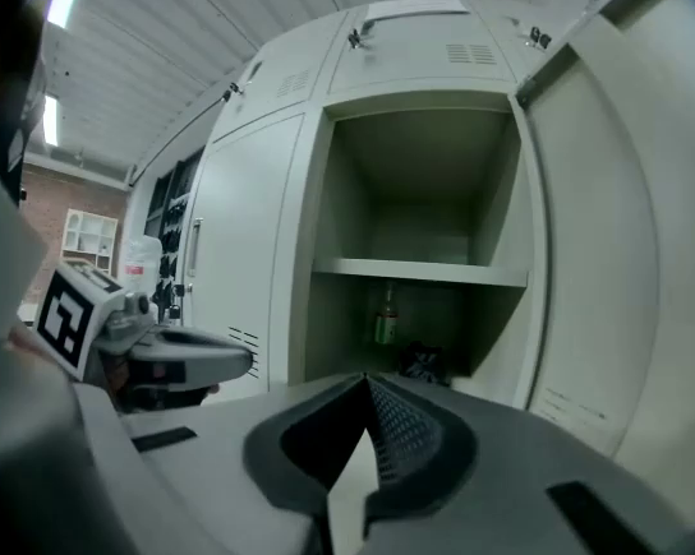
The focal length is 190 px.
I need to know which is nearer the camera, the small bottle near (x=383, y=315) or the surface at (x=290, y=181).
The surface at (x=290, y=181).
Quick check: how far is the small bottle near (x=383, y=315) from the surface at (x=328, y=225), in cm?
Approximately 30.5 cm.
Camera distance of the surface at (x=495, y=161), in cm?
Approximately 24.7 cm.
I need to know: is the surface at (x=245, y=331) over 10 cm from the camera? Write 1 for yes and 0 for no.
1
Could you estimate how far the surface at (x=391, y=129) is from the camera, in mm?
Approximately 241 mm.
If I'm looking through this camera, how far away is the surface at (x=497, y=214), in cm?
Approximately 25.6 cm.
